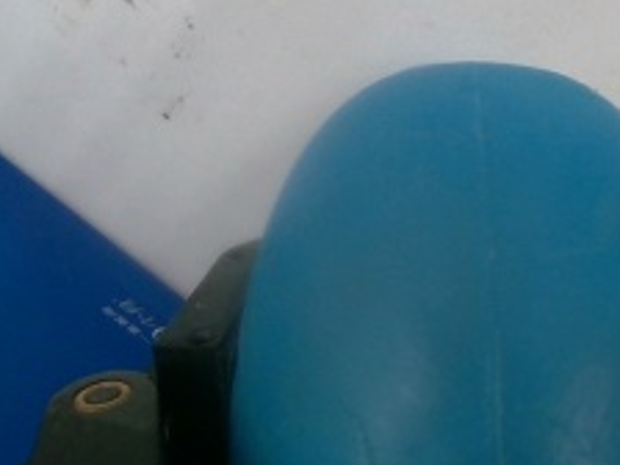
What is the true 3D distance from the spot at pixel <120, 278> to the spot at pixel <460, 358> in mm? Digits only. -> 168
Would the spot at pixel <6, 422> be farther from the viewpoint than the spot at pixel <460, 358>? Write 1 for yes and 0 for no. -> 1
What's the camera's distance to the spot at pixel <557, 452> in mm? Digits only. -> 59
